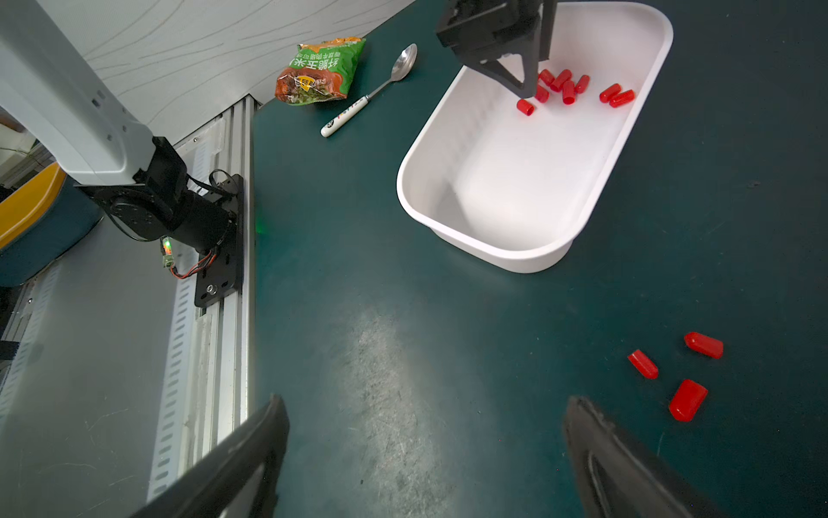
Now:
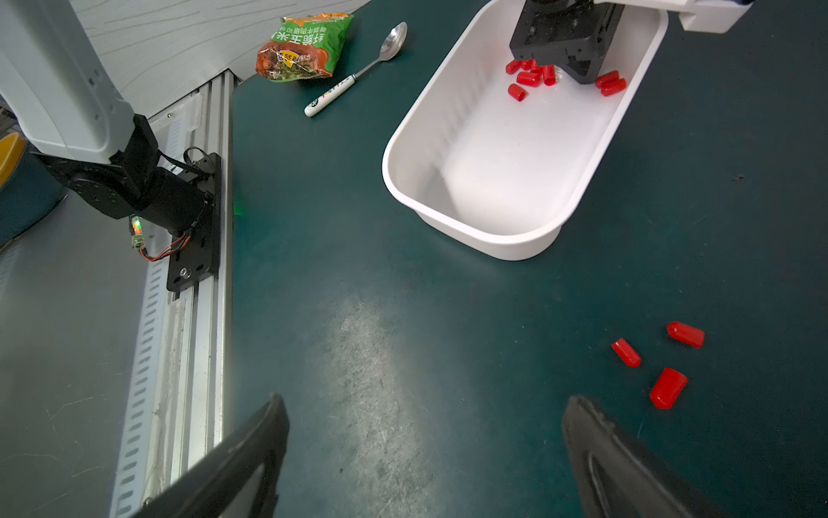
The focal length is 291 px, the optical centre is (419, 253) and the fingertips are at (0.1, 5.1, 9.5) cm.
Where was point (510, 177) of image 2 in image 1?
[522, 191]
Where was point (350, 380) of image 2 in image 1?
[369, 392]
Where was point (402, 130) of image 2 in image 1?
[415, 149]
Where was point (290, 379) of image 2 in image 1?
[310, 391]
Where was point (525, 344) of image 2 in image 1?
[540, 356]
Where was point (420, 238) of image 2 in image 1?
[435, 253]
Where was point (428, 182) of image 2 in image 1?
[441, 198]
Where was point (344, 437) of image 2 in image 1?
[364, 448]
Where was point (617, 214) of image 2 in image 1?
[629, 225]
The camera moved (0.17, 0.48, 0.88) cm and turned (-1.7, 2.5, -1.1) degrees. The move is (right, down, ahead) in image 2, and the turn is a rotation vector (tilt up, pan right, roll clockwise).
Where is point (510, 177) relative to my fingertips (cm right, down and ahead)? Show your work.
Match in image 1: (522, 191)
Lens distortion: small
Without the rotation = (522, 191) rotated by (1.7, -2.5, 1.1) degrees = (510, 185)
Disparity in y = 185 - 177 = 8 px, too small to triangulate
Depth by eye: about 29.6 cm
Right of the camera: about 9.2 cm
Down from the camera: about -7.2 cm
From the fingertips = (right, down, depth) - fingertips = (9.2, -7.2, 29.6) - (0.1, 5.1, 9.5) = (9.1, -12.3, 20.1) cm
Between the fingers? no
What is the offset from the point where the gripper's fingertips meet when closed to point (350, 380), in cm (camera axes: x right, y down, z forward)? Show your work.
Match in image 1: (369, 392)
Lens distortion: small
Without the rotation = (369, 392) rotated by (1.7, -2.5, 1.1) degrees = (354, 382)
Disparity in x = 354 - 350 = 4 px, too small to triangulate
Depth by eye: about 26.4 cm
Right of the camera: about -6.3 cm
Down from the camera: about 10.8 cm
From the fingertips = (right, down, depth) - fingertips = (-6.3, 10.8, 26.4) - (0.1, 5.1, 9.5) = (-6.4, 5.7, 16.9) cm
Between the fingers? no
